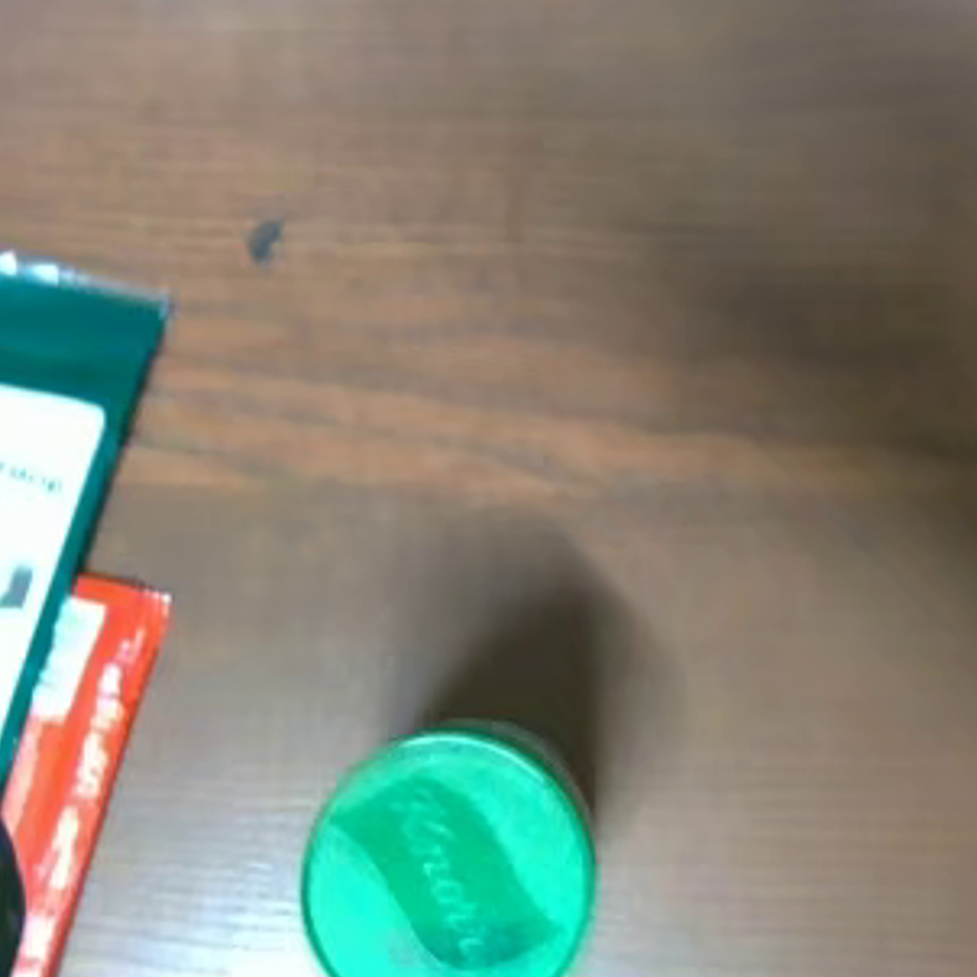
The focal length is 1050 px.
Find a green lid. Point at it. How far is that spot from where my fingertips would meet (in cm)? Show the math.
Where the fingertips would meet: pixel (531, 895), depth ≈ 9.5 cm
Green lid: pixel (448, 891), depth ≈ 22.3 cm
Ahead = object depth - fingertip depth = 22.3 - 9.5 = 12.8 cm
Right of the fingertips ≈ -1.8 cm
Down from the fingertips ≈ 4.6 cm
Distance = sqrt(ahead^2 + right^2 + down^2) = sqrt(12.8^2 + (-1.8)^2 + 4.6^2) = 13.7 cm
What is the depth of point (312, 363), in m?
0.340
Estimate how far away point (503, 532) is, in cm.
32.9
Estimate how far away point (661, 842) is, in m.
0.311
